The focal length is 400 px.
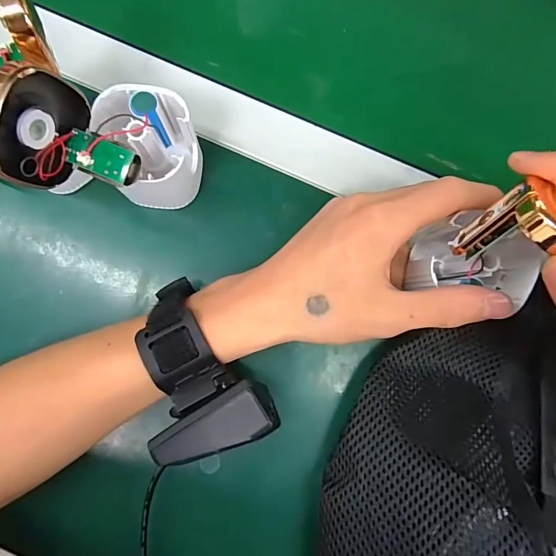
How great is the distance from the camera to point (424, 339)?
0.266 m

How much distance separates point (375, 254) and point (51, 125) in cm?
17.4

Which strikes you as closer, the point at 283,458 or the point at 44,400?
the point at 44,400

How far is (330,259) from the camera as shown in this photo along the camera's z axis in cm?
21.2

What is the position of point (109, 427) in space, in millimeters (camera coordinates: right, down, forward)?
(-98, 87, 233)

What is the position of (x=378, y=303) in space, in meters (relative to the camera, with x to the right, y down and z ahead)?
(0.051, 0.013, 0.210)

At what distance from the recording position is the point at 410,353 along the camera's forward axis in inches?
10.42

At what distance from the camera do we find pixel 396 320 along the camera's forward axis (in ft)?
0.691

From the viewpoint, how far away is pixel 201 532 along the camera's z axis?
266mm

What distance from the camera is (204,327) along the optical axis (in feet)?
0.719

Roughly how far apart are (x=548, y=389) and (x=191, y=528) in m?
0.247

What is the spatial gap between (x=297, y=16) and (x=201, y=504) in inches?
14.33

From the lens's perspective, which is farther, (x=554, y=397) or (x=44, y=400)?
(x=554, y=397)

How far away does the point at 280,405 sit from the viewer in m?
0.274

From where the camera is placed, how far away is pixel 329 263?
0.697 ft

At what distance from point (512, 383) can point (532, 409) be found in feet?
0.074

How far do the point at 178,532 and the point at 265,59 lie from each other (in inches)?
13.33

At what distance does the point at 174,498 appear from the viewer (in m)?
0.265

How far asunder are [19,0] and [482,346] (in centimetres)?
31.0

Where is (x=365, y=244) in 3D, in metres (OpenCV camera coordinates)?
(0.044, -0.017, 0.206)
